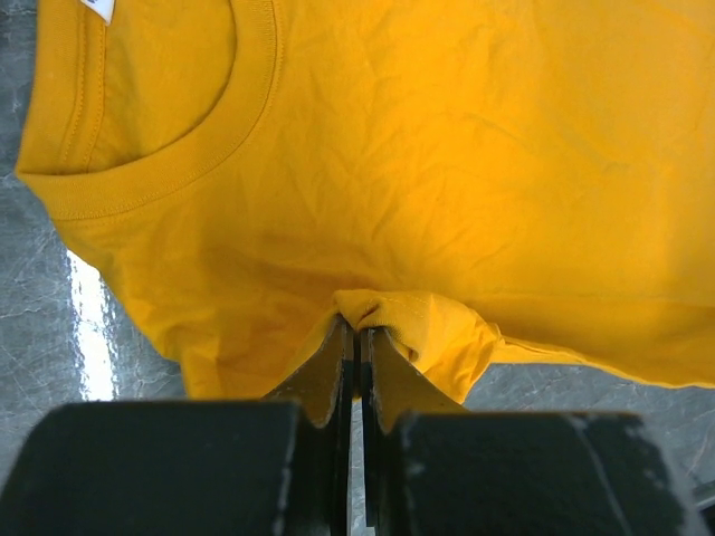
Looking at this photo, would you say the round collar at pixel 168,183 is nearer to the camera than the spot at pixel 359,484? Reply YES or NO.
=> NO
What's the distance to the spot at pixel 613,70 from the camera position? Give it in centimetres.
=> 32.2
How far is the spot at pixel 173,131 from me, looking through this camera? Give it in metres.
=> 0.210
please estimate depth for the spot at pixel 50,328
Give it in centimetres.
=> 20.5
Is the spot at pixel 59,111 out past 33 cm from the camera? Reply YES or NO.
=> NO
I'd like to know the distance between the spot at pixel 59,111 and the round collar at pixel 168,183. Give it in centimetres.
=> 5.2
